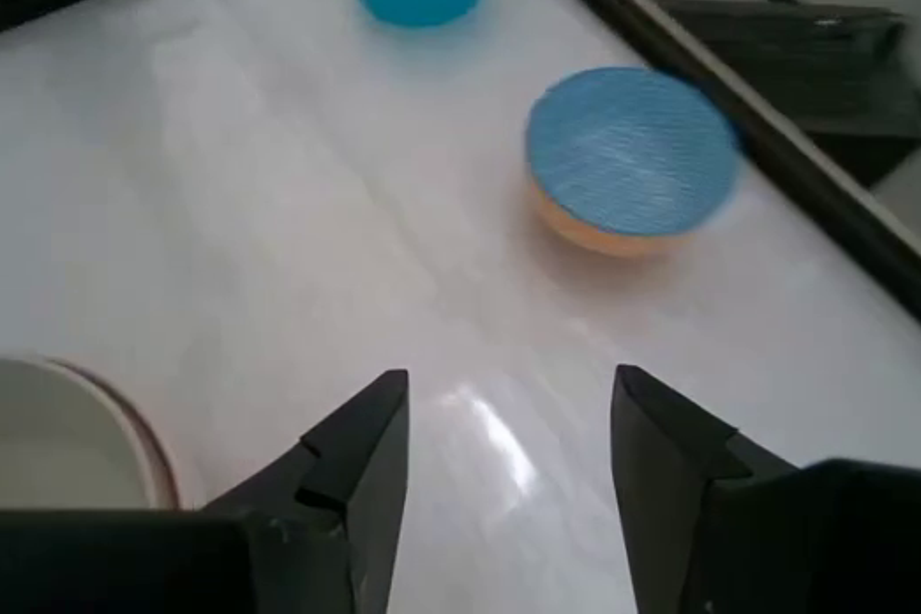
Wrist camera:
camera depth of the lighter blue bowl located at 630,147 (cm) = 33
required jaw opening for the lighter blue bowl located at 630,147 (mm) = 115
